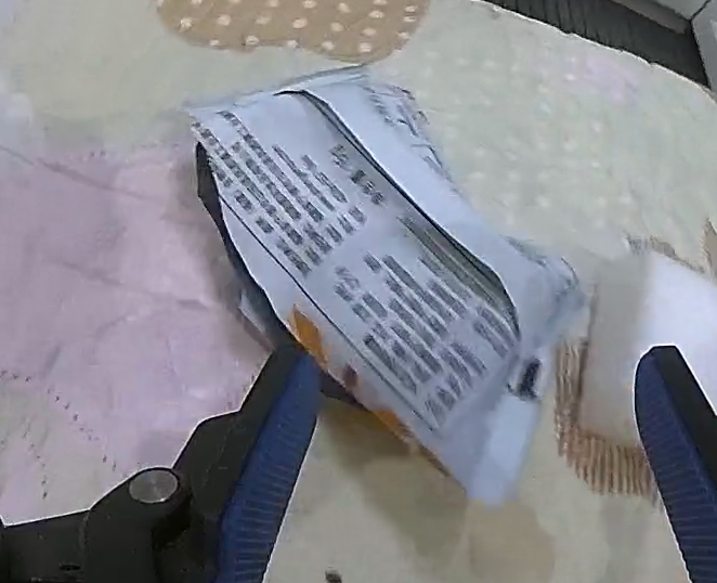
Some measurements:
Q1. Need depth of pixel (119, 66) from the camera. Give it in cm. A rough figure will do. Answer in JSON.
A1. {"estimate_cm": 20}

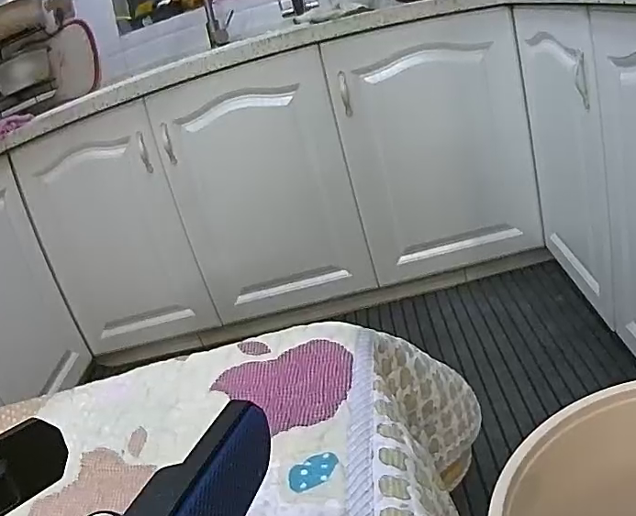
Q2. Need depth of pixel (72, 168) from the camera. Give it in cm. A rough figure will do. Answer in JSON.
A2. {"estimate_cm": 142}

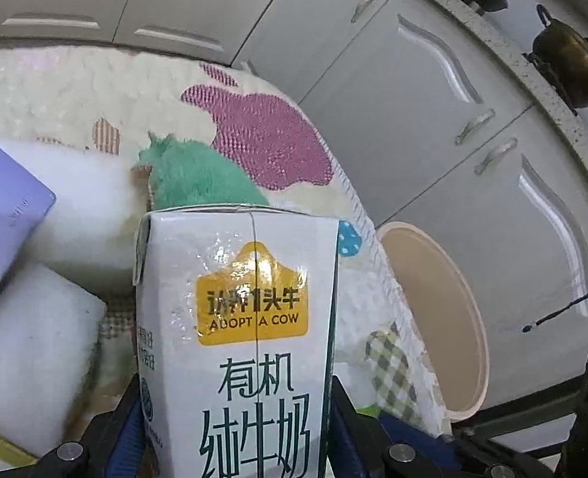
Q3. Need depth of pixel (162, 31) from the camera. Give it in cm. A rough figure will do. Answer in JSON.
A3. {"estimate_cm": 106}

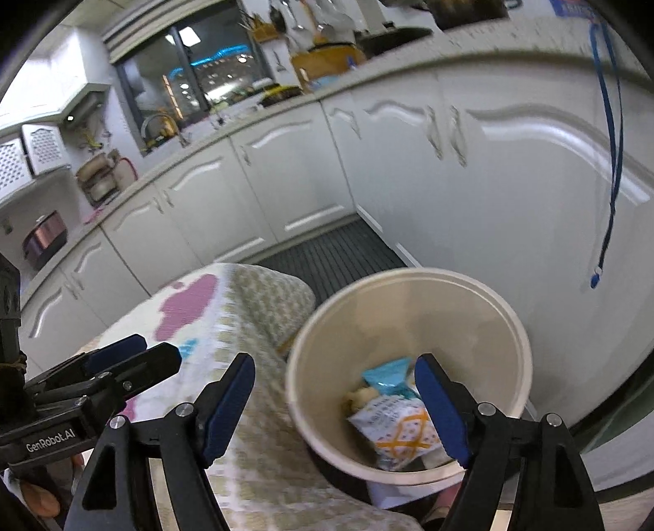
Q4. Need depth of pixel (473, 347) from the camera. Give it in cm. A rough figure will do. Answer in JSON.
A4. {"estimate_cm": 31}

